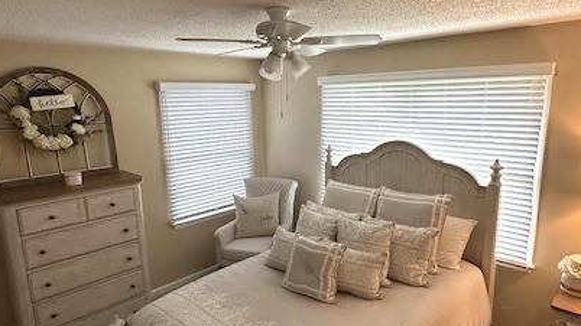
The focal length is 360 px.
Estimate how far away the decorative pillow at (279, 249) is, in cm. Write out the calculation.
Opposite edges: (287, 229), (273, 269)
True size ≈ 29.8 cm
Size in pixels = √((287 − 273)² + (269 − 229)²) = 42 px
Depth = focal length × true size ÷ size in pixels = 360 × 29.8 ÷ 42 = 255.4 cm
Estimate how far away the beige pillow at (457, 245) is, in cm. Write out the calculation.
Opposite edges: (462, 217), (444, 269)
True size ≈ 38.7 cm
Size in pixels = √((462 − 444)² + (269 − 217)²) = 55 px
Depth = focal length × true size ÷ size in pixels = 360 × 38.7 ÷ 55 = 253.3 cm
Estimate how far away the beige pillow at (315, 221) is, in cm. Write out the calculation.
Opposite edges: (297, 219), (336, 230)
True size ≈ 30.2 cm
Size in pixels = √((336 − 297)² + (230 − 219)²) = 41 px
Depth = focal length × true size ÷ size in pixels = 360 × 30.2 ÷ 41 = 265.2 cm
